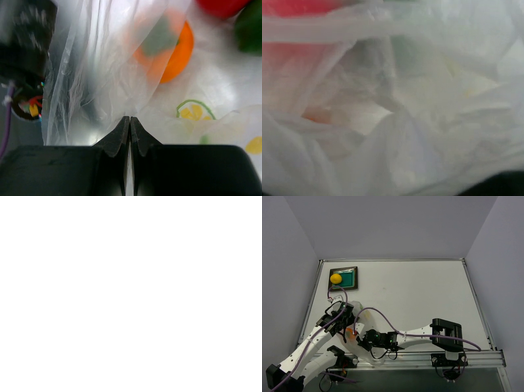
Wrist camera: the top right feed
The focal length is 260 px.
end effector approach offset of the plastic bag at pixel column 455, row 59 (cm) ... 10
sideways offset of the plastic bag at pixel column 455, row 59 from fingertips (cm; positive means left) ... -9
